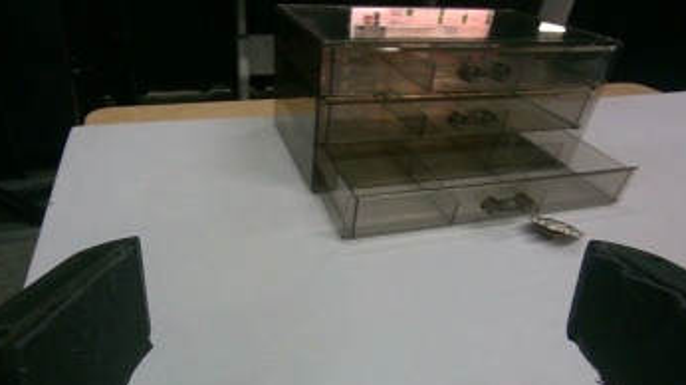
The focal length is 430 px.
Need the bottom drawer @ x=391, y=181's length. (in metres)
Around 0.23 m long.
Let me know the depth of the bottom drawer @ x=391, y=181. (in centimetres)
Somewhere near 33 cm.
